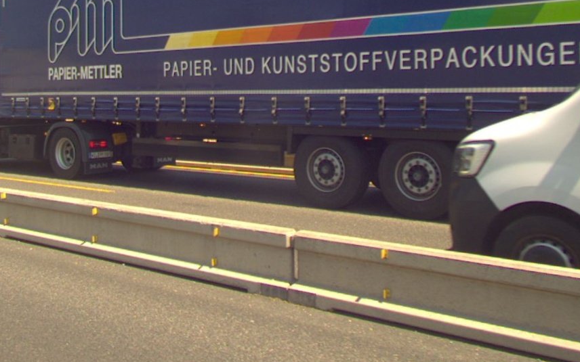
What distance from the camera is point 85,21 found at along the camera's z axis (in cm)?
1177

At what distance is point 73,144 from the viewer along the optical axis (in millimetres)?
12371

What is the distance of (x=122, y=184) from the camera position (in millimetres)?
12336

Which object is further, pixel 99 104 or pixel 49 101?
pixel 49 101

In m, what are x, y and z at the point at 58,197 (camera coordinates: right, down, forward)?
(-3.67, 0.27, 10.44)

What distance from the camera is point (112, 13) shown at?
11329 mm

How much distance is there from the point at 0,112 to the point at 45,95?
165 centimetres

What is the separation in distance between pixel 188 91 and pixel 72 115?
2.91 meters

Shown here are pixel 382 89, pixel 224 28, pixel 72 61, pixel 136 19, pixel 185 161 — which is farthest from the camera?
pixel 185 161

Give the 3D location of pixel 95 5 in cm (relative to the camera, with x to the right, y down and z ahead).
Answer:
(-348, -305, 1159)

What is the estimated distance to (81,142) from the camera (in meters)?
12.5

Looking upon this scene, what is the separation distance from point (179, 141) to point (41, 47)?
3266 millimetres

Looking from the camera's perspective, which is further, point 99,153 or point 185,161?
point 185,161

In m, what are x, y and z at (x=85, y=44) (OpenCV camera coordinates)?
(-3.72, -2.40, 11.81)

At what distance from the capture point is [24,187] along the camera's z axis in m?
11.5

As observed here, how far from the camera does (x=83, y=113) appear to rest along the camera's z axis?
1204 centimetres

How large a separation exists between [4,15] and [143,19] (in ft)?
14.5

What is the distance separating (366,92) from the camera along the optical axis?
8828mm

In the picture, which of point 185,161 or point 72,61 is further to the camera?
point 185,161

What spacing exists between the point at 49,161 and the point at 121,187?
207cm

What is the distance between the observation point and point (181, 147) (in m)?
13.2

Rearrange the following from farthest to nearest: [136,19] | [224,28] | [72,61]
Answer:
[72,61]
[136,19]
[224,28]

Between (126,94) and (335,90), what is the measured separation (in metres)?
4.09
